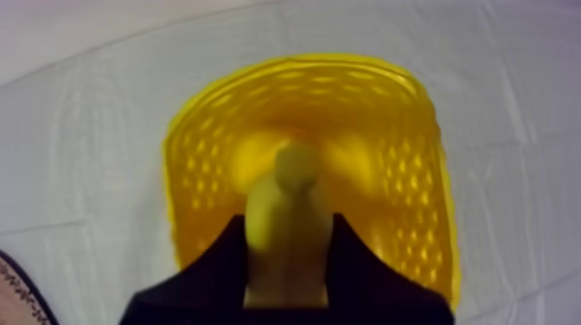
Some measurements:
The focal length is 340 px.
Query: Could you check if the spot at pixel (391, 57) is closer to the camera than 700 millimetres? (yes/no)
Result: yes
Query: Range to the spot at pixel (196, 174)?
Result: 239 millimetres
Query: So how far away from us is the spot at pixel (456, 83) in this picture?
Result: 315 millimetres
